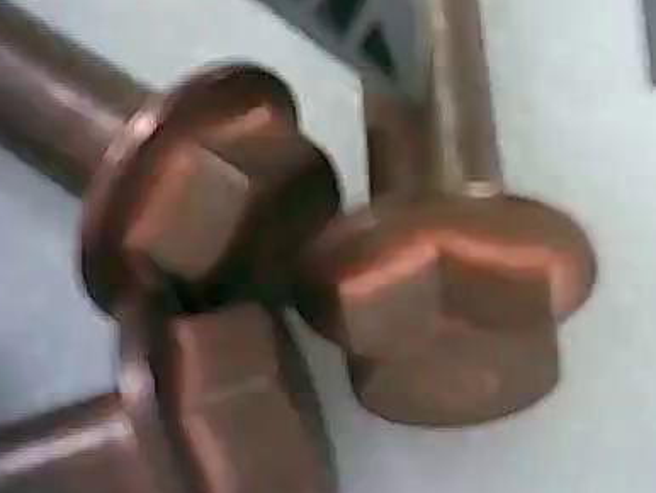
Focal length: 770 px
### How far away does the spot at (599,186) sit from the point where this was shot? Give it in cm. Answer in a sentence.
The camera sees the spot at (599,186) at a depth of 13.2 cm.

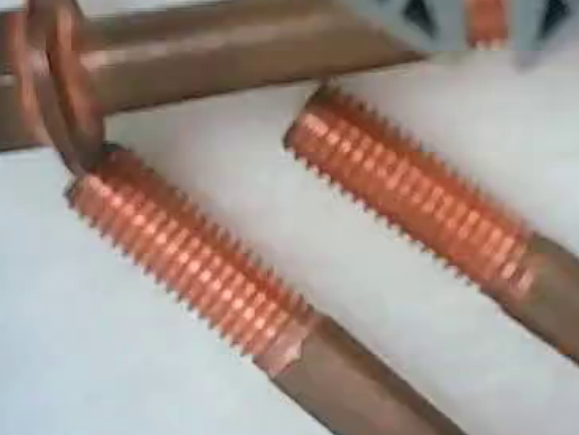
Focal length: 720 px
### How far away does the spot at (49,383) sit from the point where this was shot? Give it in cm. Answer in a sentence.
The camera sees the spot at (49,383) at a depth of 15.7 cm.

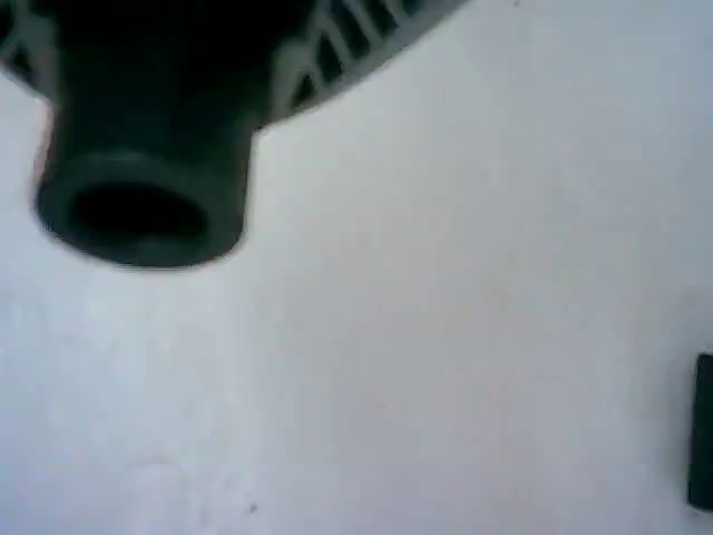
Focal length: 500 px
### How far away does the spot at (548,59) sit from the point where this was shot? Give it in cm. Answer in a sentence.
The camera sees the spot at (548,59) at a depth of 22.3 cm.

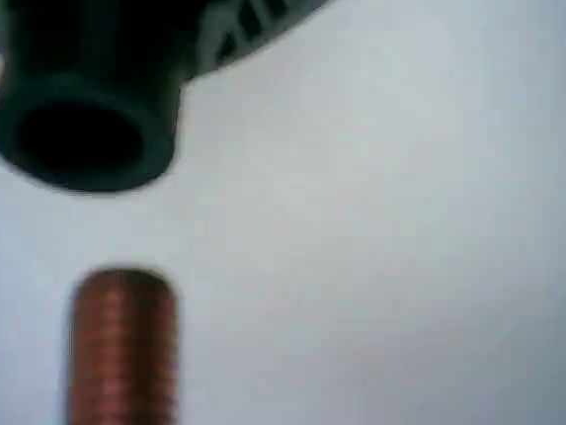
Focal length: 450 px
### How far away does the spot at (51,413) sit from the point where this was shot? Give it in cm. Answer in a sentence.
The camera sees the spot at (51,413) at a depth of 19.8 cm.

